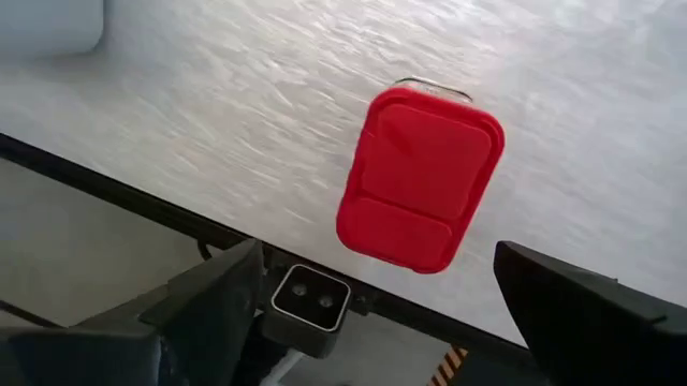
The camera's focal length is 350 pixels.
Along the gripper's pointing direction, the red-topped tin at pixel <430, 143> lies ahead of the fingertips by twenty-one millimetres.
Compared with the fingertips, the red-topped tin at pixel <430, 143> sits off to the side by nineteen millimetres to the right.
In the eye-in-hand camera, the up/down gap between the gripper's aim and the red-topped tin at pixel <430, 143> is thirty-one millimetres up.
